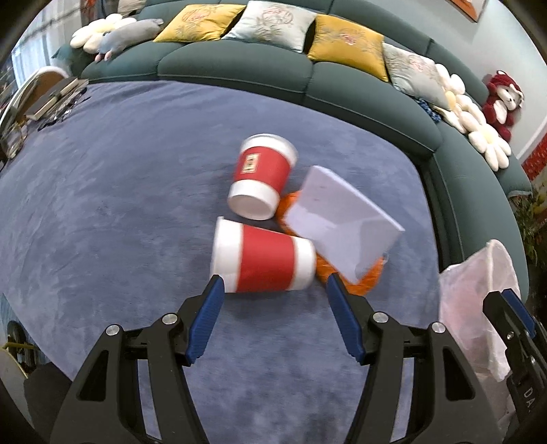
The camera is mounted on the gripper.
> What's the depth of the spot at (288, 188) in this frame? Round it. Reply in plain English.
It's 28 cm away.
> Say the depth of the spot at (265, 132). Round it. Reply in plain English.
Roughly 34 cm.
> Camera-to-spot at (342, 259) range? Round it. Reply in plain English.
Around 20 cm.
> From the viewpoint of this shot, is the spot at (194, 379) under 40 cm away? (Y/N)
Y
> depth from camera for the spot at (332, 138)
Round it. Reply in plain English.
37 cm, roughly.
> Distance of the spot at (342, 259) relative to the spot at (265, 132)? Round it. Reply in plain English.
~25 cm
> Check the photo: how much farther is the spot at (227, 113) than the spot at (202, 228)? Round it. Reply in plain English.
The spot at (227, 113) is farther by 12 cm.
